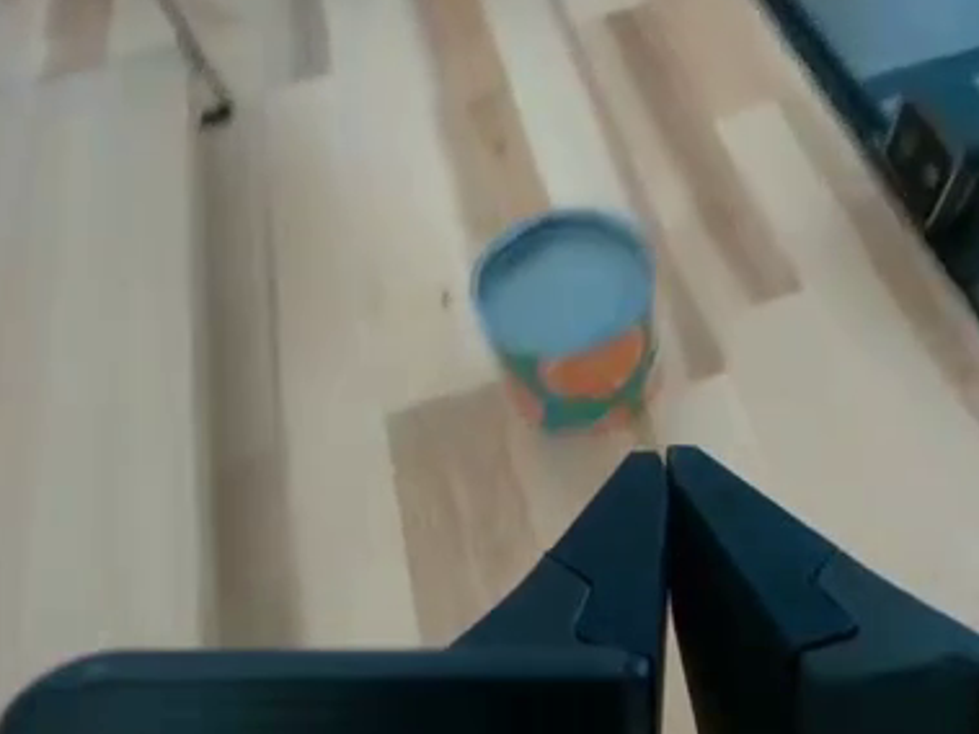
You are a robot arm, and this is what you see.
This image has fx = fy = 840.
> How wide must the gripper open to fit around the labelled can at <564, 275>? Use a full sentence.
A gripper closing on the labelled can at <564, 275> needs an opening of about 2 in.
